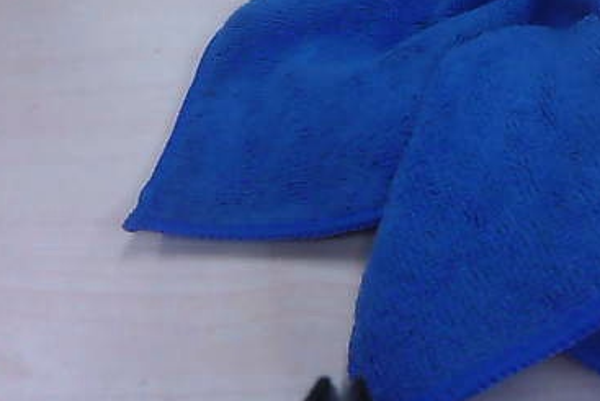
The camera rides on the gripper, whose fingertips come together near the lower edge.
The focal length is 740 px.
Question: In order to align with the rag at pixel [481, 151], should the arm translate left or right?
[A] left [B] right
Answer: B

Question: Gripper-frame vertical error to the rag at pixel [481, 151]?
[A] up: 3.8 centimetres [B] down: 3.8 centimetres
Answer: B

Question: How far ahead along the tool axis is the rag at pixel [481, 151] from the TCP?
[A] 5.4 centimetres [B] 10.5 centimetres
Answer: B

